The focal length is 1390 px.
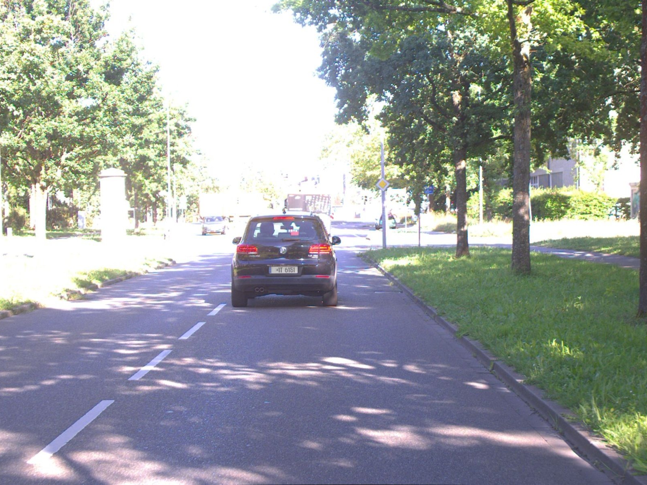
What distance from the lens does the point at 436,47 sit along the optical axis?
37057 mm

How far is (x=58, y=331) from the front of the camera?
63.6ft

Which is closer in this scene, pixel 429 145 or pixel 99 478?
pixel 99 478

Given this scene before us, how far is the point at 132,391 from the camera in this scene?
12.2 metres

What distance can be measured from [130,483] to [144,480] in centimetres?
9

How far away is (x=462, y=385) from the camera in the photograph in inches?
498

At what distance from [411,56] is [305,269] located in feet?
51.9

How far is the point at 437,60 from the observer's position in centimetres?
3646

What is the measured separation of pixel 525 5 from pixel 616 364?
15.3 metres

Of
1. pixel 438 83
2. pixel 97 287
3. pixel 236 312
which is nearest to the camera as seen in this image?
pixel 236 312

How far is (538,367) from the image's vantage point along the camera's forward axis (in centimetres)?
1263

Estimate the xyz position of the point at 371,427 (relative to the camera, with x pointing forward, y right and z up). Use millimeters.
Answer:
(10141, 355, -1349)

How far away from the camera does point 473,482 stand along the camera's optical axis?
806 cm

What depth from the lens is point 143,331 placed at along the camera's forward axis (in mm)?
18838

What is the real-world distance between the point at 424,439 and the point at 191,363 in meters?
5.50

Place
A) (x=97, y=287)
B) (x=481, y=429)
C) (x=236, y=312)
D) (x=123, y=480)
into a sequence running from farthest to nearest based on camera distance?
(x=97, y=287)
(x=236, y=312)
(x=481, y=429)
(x=123, y=480)

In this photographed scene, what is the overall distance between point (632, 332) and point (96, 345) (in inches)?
251

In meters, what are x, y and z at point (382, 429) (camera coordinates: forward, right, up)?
(10.11, 0.43, -1.36)

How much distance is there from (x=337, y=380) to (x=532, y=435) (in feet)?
11.3

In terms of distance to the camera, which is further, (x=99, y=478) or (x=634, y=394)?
(x=634, y=394)

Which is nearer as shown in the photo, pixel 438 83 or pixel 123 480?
pixel 123 480

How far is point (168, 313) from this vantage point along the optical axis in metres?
22.6

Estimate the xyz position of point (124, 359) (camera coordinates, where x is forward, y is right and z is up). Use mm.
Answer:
(15072, -2156, -1258)
